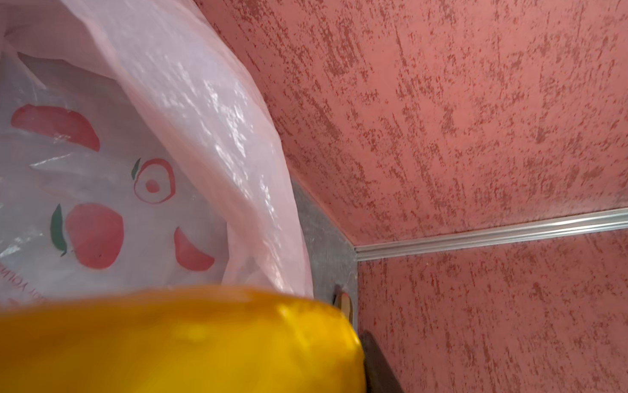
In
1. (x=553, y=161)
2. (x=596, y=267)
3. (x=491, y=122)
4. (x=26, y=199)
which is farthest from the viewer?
(x=596, y=267)

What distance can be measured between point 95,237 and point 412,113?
46.8 cm

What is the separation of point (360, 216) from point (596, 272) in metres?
0.56

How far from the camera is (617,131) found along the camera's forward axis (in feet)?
1.62

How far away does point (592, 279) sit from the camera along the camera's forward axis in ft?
2.26

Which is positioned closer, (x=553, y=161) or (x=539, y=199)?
(x=553, y=161)

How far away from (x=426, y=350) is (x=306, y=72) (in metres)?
0.71

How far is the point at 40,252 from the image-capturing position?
8.97 inches

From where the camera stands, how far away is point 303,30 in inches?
15.52

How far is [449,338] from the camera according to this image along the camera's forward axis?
0.76 m

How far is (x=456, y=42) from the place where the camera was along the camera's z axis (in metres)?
0.39

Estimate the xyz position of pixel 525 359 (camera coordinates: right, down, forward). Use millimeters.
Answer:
(479, 345, 677)

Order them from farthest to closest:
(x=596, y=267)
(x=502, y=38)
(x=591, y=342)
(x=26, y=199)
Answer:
(x=596, y=267)
(x=591, y=342)
(x=502, y=38)
(x=26, y=199)

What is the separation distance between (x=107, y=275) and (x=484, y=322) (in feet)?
2.67

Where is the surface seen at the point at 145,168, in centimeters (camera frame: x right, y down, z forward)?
(-19.1, -3.0, 32.1)

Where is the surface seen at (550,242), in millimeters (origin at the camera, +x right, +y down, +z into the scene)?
(608, 110, 757)

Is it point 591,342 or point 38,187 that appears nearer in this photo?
point 38,187

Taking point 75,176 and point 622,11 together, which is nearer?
point 75,176

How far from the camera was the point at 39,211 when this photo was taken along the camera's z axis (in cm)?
23.1

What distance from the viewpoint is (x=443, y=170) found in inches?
24.19

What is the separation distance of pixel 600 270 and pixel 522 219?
0.18 meters

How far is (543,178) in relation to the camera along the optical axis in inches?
24.04

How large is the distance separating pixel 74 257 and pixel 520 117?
627 millimetres
